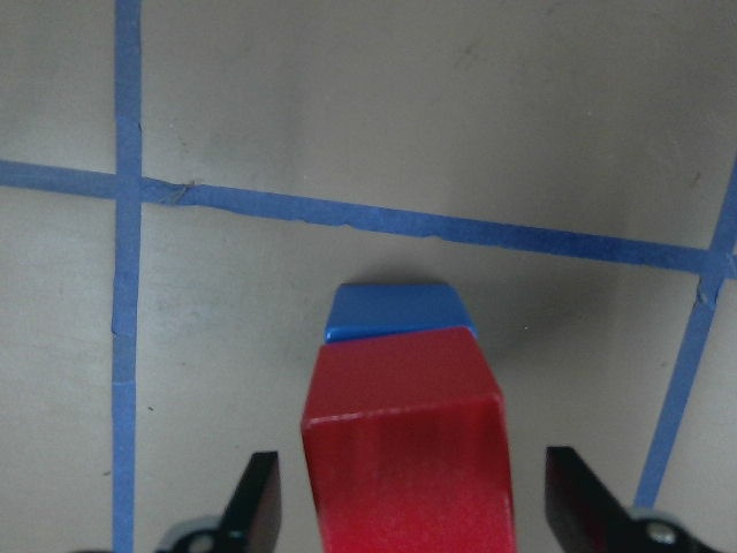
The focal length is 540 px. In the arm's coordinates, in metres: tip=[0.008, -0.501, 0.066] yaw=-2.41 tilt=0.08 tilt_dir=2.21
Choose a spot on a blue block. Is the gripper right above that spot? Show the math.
Blue block: at (399, 311)
Going straight down, the gripper lands at: (410, 469)
Error right in the picture ≈ -0.001 m
Error up in the picture ≈ 0.040 m
Picture right, in the arm's axes = (cos(yaw), sin(yaw)) = (cos(-2.41), sin(-2.41)) = (-0.744, -0.668)
Picture up, in the arm's axes = (-sin(yaw), cos(yaw)) = (0.668, -0.744)
Move = error right · picture right + error up · picture up = -0.001 · (-0.744, -0.668) + 0.040 · (0.668, -0.744) = (0.027, -0.029) m
Goal = tip + move = (0.008, -0.501) + (0.027, -0.029) = (0.035, -0.530) m
Distance to move = √(0.027² + (-0.029)²) = 0.040 m
Lined up (within 0.02 m)? 0.040 ≥ 0.02, so no
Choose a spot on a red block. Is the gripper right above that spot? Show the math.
Red block: at (403, 442)
Going straight down, the gripper lands at: (410, 469)
Error right in the picture ≈ -0.003 m
Error up in the picture ≈ 0.023 m
Picture right, in the arm's axes = (cos(yaw), sin(yaw)) = (cos(-2.41), sin(-2.41)) = (-0.744, -0.668)
Picture up, in the arm's axes = (-sin(yaw), cos(yaw)) = (0.668, -0.744)
Move = error right · picture right + error up · picture up = -0.003 · (-0.744, -0.668) + 0.023 · (0.668, -0.744) = (0.018, -0.015) m
Goal = tip + move = (0.008, -0.501) + (0.018, -0.015) = (0.026, -0.516) m
Distance to move = √(0.018² + (-0.015)²) = 0.023 m
Lined up (within 0.02 m)? 0.023 ≥ 0.02, so no
